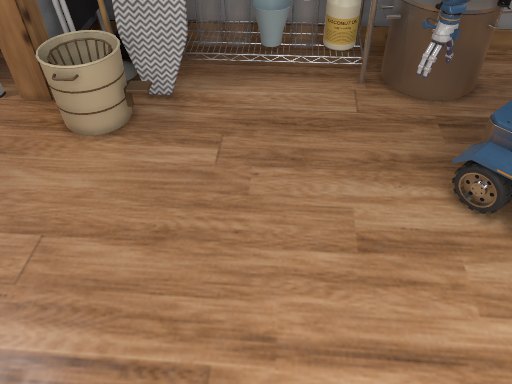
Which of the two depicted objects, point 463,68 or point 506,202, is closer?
point 506,202

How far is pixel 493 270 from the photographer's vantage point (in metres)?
1.222

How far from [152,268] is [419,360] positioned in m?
0.720

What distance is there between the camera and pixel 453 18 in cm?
133.9

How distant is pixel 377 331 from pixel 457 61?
3.756 feet

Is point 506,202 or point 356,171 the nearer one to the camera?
point 506,202

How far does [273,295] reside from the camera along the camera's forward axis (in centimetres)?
117.3

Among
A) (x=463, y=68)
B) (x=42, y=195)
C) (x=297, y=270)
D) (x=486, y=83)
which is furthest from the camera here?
(x=486, y=83)

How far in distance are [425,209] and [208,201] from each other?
68.1 cm

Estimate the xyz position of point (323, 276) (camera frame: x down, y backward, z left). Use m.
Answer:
(0.229, -1.215, -0.183)

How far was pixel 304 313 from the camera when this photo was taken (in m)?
1.134

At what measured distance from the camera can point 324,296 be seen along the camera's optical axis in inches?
46.03

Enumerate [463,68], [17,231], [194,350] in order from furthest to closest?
1. [463,68]
2. [17,231]
3. [194,350]

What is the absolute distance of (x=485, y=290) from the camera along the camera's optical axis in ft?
3.858

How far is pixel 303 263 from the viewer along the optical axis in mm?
1248

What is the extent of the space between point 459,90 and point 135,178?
1.320 m

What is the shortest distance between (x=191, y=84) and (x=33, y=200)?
2.754 ft

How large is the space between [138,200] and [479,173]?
40.87 inches

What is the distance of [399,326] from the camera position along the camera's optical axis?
3.622ft

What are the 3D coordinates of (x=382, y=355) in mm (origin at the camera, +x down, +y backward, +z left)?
(384, -1050, -297)

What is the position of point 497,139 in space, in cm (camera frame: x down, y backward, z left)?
(-15.2, -129.6, -69.9)

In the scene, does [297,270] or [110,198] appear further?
[110,198]

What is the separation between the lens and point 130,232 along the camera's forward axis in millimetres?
1339
